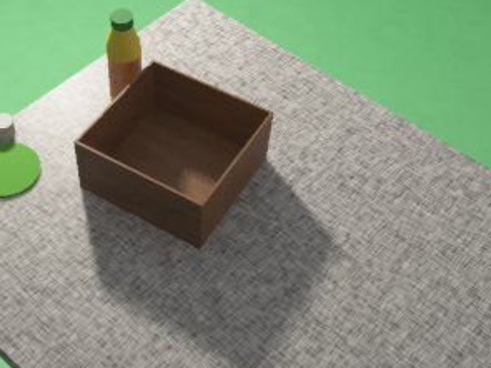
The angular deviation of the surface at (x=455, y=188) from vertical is 90 deg.
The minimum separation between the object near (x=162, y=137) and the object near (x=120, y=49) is 1.9 cm.
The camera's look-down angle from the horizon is 51 deg.
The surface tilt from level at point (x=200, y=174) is 0 deg.
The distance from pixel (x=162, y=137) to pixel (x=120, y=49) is 13.3 cm.
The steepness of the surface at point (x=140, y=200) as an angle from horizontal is 90 deg.
